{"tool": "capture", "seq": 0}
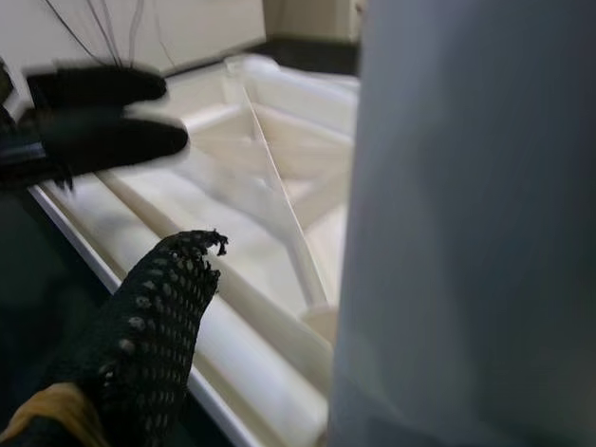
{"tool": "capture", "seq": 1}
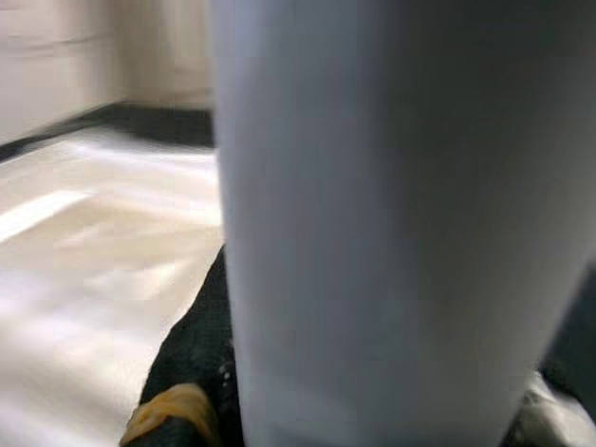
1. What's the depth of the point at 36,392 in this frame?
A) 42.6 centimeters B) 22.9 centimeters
B)
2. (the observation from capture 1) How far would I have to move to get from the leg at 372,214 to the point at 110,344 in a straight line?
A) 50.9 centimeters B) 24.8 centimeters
B)
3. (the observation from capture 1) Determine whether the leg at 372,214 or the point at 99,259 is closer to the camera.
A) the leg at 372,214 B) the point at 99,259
A)
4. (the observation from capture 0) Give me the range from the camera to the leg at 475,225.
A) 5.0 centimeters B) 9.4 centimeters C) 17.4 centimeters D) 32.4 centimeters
A)
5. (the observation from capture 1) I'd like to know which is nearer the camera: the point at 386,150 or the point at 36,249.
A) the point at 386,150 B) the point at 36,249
A)
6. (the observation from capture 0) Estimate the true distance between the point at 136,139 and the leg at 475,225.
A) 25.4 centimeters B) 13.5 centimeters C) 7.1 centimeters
B)
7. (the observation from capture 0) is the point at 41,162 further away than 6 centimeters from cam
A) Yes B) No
A)
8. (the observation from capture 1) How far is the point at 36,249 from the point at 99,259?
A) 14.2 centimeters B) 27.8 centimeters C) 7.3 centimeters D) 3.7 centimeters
C)
